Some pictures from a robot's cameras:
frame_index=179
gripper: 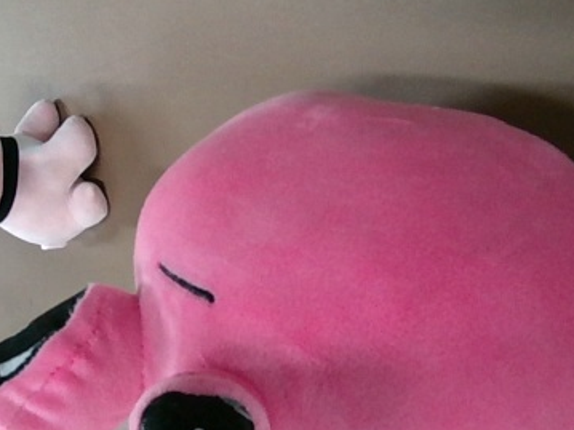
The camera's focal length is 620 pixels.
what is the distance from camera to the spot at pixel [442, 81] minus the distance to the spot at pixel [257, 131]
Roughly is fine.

It's 10 cm farther away.

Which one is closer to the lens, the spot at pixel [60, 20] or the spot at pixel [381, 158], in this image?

The spot at pixel [381, 158] is nearer the lens.

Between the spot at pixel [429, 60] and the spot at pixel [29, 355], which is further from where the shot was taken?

The spot at pixel [429, 60] sits farther back.

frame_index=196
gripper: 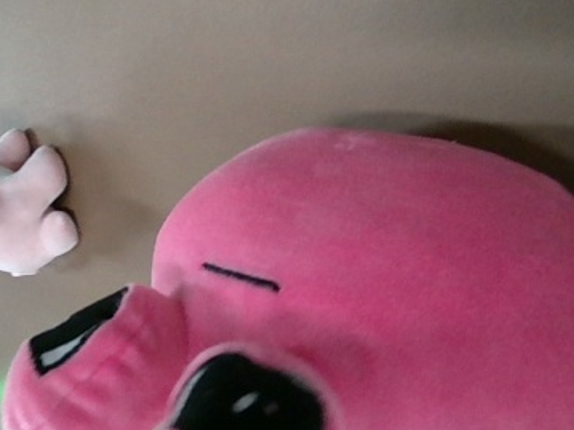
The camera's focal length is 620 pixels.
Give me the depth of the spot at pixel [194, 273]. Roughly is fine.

Approximately 19 cm.

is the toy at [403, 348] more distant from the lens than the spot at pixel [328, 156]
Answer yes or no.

No

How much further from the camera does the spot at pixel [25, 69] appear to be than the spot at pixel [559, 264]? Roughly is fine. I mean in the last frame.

That's about 33 cm.

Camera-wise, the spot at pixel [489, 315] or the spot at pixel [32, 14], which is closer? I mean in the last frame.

Looks like the spot at pixel [489, 315].

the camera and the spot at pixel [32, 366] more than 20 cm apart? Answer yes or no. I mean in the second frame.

No

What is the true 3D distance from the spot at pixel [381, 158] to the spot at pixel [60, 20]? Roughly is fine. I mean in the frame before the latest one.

Around 41 cm.

